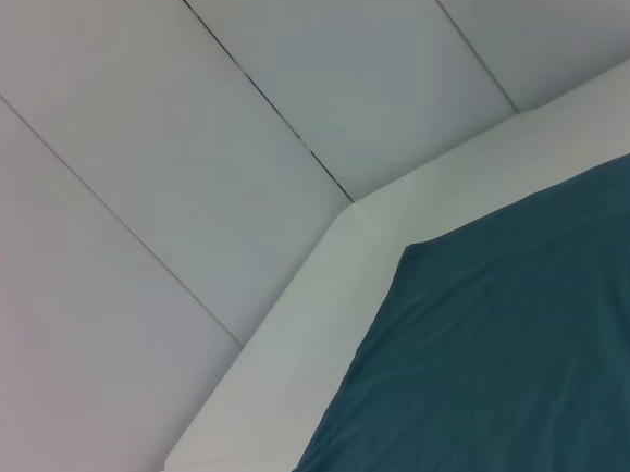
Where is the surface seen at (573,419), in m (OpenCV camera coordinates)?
(0.165, 0.117, 0.426)

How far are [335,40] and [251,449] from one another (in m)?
0.642

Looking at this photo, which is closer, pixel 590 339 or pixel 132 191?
pixel 590 339

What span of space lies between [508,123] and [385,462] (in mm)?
604

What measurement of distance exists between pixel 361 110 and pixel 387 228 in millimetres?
245

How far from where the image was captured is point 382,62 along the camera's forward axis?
40.65 inches

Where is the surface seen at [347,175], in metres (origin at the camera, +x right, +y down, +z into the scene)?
(0.061, -0.113, 1.230)

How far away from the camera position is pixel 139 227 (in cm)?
98.2

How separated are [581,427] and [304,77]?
833 mm

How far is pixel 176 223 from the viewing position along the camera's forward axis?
3.361 feet

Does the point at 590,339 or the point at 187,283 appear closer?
the point at 590,339

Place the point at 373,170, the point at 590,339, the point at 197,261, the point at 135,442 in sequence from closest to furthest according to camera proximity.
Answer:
the point at 590,339 → the point at 135,442 → the point at 197,261 → the point at 373,170

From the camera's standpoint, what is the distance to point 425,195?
0.974 metres

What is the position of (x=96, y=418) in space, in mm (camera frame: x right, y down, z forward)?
(-284, 237, 869)

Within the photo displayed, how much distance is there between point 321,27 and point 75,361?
617 mm

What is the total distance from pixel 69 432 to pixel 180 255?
29.6cm

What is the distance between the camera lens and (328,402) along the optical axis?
0.681m

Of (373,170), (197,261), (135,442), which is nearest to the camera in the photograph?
(135,442)

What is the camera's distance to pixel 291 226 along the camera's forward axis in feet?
3.832

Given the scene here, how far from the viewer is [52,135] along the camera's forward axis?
3.066 ft

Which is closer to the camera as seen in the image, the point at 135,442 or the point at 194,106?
the point at 135,442

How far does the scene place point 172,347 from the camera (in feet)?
3.162

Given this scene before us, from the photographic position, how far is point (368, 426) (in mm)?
587
